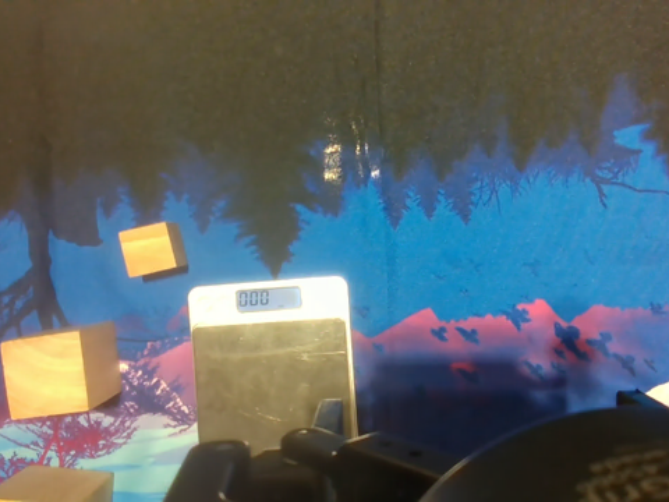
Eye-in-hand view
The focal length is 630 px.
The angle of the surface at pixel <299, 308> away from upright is 81°.
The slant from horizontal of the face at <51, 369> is 2°.
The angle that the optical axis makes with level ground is 87°.
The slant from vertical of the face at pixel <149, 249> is 90°.
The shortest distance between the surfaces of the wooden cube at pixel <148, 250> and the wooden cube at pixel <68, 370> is 3.8cm.
